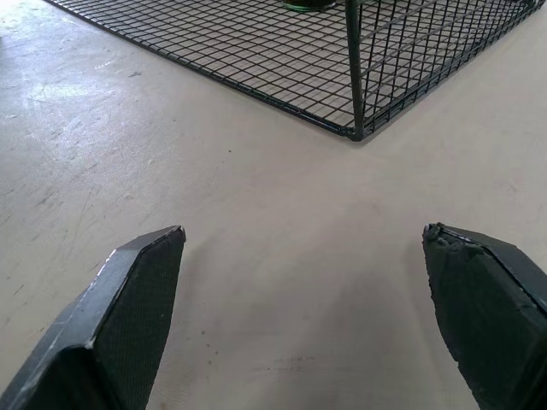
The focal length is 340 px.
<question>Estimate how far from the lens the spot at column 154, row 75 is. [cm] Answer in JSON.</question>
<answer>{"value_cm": 22.1}</answer>
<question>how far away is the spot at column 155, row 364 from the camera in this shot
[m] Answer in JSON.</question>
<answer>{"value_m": 0.076}</answer>
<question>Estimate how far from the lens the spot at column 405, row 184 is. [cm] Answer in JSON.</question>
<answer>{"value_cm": 13.8}</answer>
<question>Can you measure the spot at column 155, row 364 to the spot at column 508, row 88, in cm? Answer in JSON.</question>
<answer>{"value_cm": 21.4}</answer>
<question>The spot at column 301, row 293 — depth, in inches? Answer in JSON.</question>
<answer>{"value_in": 4.3}</answer>
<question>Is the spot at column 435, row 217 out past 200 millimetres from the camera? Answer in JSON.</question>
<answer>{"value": false}</answer>
